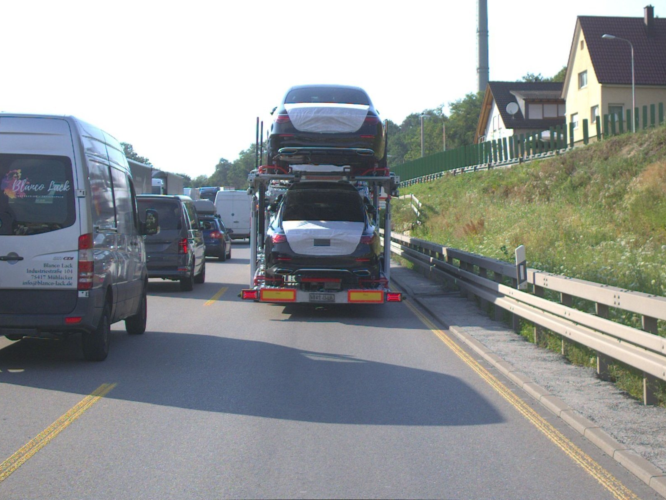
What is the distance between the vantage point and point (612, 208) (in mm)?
46441

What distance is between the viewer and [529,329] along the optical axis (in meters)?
20.1

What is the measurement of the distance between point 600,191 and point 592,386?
43507 millimetres

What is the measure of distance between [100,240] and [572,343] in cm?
580

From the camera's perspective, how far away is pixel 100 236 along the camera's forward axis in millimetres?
14443

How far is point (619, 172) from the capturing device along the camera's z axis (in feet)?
178

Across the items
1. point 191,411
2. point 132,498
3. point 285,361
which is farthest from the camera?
point 285,361

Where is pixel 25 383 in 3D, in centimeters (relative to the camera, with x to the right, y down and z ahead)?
(-290, 125, 1344)

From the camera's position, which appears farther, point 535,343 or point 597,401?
point 535,343

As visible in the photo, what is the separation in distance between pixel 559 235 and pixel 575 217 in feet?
19.8

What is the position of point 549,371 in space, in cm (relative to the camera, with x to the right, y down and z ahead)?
(220, 123, 1453)

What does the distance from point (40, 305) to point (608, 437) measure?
20.4ft

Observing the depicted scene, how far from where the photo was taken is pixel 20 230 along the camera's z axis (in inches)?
550

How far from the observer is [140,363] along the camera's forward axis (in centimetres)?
1549

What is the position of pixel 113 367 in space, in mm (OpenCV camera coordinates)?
(-2299, 1229, 14973)

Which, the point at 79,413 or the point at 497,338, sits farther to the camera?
the point at 497,338

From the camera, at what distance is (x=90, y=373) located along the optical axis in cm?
1444

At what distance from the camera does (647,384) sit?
12.8 metres

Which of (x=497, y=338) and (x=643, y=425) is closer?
(x=643, y=425)

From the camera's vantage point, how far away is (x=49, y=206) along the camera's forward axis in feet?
45.9

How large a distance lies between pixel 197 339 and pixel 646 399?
755cm

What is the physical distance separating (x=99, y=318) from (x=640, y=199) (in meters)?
35.5

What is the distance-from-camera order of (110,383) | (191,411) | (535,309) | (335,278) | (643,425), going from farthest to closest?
(335,278) → (535,309) → (110,383) → (191,411) → (643,425)
